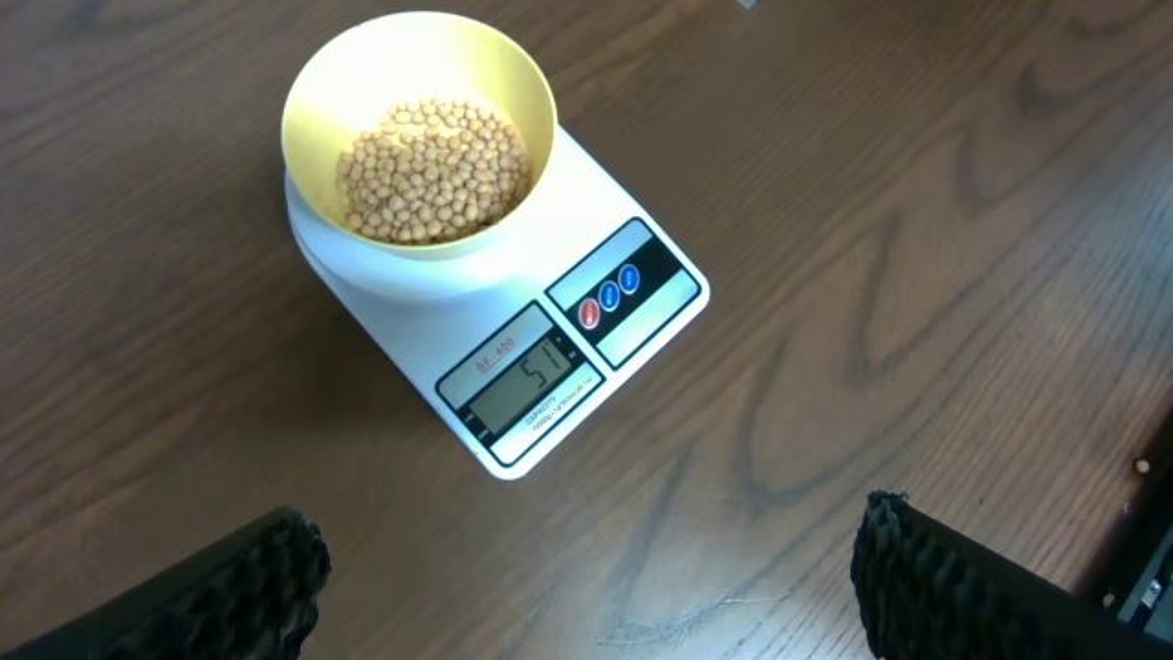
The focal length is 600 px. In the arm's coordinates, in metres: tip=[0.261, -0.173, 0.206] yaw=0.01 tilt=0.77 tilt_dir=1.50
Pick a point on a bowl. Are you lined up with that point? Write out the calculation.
Bowl: at (426, 52)
Where the gripper would land if lowered straight down: (555, 528)
Error right in the image ~ -0.072 m
Error up in the image ~ 0.220 m
Image right, in the arm's axes = (cos(yaw), sin(yaw)) = (cos(0.01), sin(0.01)) = (1.000, 0.010)
Image up, in the arm's axes = (-sin(yaw), cos(yaw)) = (-0.010, 1.000)
Move = error right * image right + error up * image up = -0.072 * (1.000, 0.010) + 0.220 * (-0.010, 1.000) = (-0.074, 0.219) m
Goal = tip + move = (0.261, -0.173) + (-0.074, 0.219) = (0.187, 0.046) m
Distance to move = sqrt((-0.074)**2 + 0.219**2) = 0.231 m
Lined up (within 0.02 m)? 0.231 >= 0.02, so no
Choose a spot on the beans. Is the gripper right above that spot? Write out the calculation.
Beans: at (435, 173)
Where the gripper would land if lowered straight down: (555, 528)
Error right in the image ~ -0.066 m
Error up in the image ~ 0.168 m
Image right, in the arm's axes = (cos(yaw), sin(yaw)) = (cos(0.01), sin(0.01)) = (1.000, 0.010)
Image up, in the arm's axes = (-sin(yaw), cos(yaw)) = (-0.010, 1.000)
Move = error right * image right + error up * image up = -0.066 * (1.000, 0.010) + 0.168 * (-0.010, 1.000) = (-0.068, 0.167) m
Goal = tip + move = (0.261, -0.173) + (-0.068, 0.167) = (0.193, -0.006) m
Distance to move = sqrt((-0.068)**2 + 0.167**2) = 0.180 m
Lined up (within 0.02 m)? 0.180 >= 0.02, so no
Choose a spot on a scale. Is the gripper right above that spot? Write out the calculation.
Scale: at (631, 248)
Where the gripper would land if lowered straight down: (555, 528)
Error right in the image ~ 0.036 m
Error up in the image ~ 0.144 m
Image right, in the arm's axes = (cos(yaw), sin(yaw)) = (cos(0.01), sin(0.01)) = (1.000, 0.010)
Image up, in the arm's axes = (-sin(yaw), cos(yaw)) = (-0.010, 1.000)
Move = error right * image right + error up * image up = 0.036 * (1.000, 0.010) + 0.144 * (-0.010, 1.000) = (0.035, 0.144) m
Goal = tip + move = (0.261, -0.173) + (0.035, 0.144) = (0.296, -0.029) m
Distance to move = sqrt(0.035**2 + 0.144**2) = 0.148 m
Lined up (within 0.02 m)? 0.148 >= 0.02, so no
